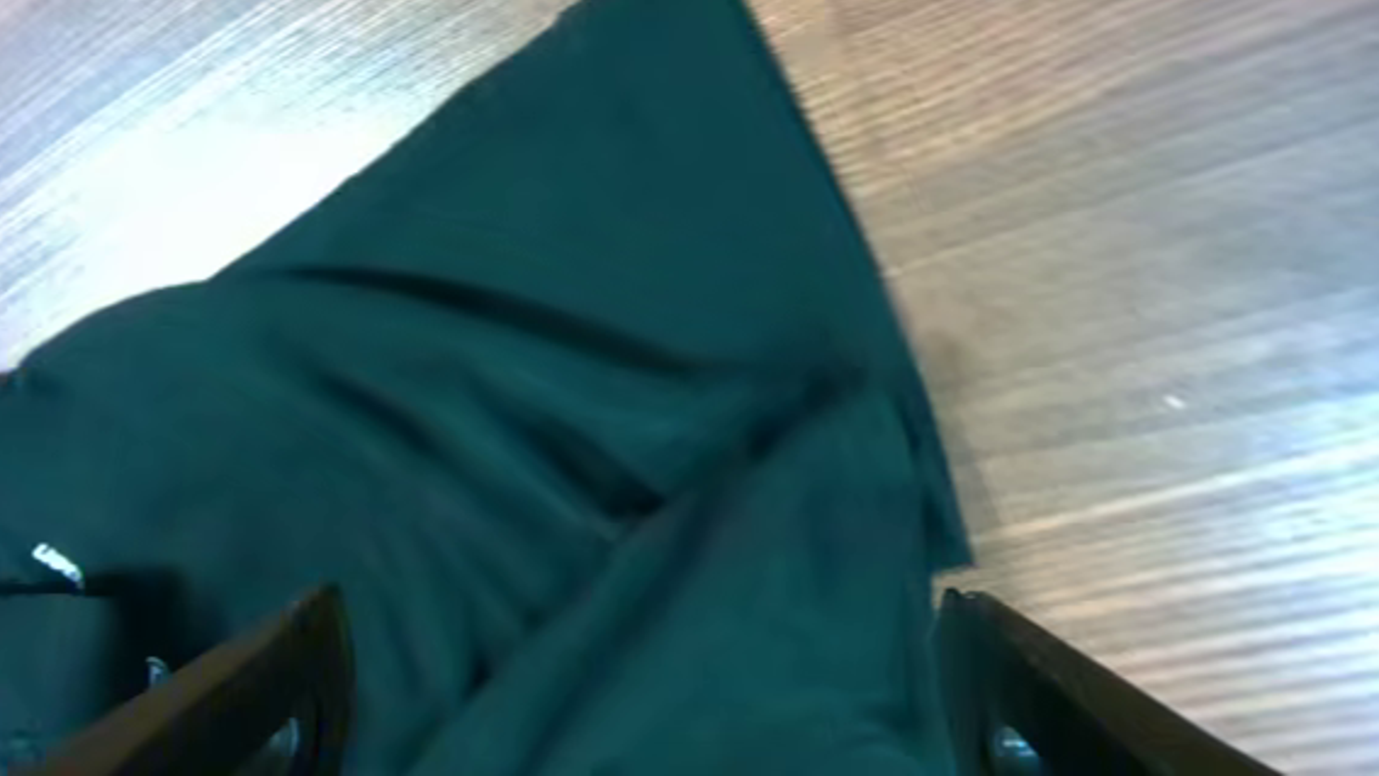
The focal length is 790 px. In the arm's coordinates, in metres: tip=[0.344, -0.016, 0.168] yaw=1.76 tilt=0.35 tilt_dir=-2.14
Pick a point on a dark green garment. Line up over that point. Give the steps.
Dark green garment: pixel (531, 407)
Going straight down, the gripper lands at: (800, 344)
Gap right in the image ≈ -0.098 m
Gap up in the image ≈ -0.030 m
Image right, in the arm's axes = (cos(yaw), sin(yaw)) = (cos(1.76), sin(1.76)) = (-0.188, 0.982)
Image up, in the arm's axes = (-sin(yaw), cos(yaw)) = (-0.982, -0.188)
Move = gap right · image right + gap up · image up = -0.098 · (-0.188, 0.982) + (-0.030) · (-0.982, -0.188) = (0.048, -0.091) m
Goal = tip + move = (0.344, -0.016) + (0.048, -0.091) = (0.392, -0.107) m
Length of the move = √(0.048² + (-0.091)²) = 0.103 m
Lined up before the move (within 0.02 m)? 0.103 ≥ 0.02, so no
